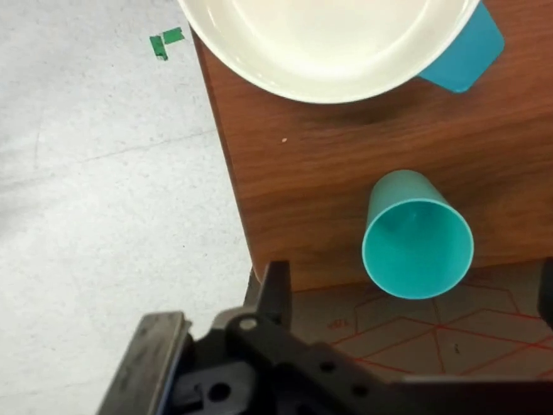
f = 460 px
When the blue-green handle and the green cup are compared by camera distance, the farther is the green cup.
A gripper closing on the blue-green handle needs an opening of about 1.8 cm.
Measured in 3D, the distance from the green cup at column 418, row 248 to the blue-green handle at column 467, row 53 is 10.4 cm.
